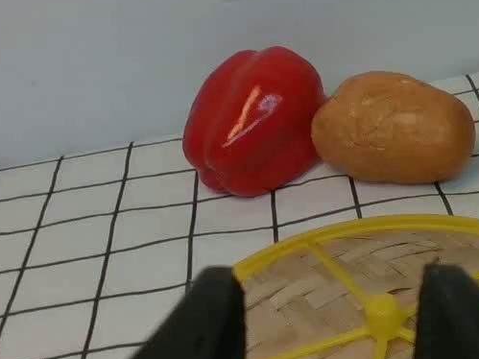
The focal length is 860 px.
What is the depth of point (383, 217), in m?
0.44
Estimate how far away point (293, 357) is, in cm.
34.6
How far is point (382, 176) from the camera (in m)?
0.49
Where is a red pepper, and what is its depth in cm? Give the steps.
Pixel: (251, 152)
Edge pixels: (244, 195), (262, 50)
Apparent size = sqrt((262 - 244)^2 + (195 - 50)^2) = 146 px
True size: about 8.6 cm
Depth = focal length * true size / apparent size = 860 * 8.6 / 146 = 50.7 cm
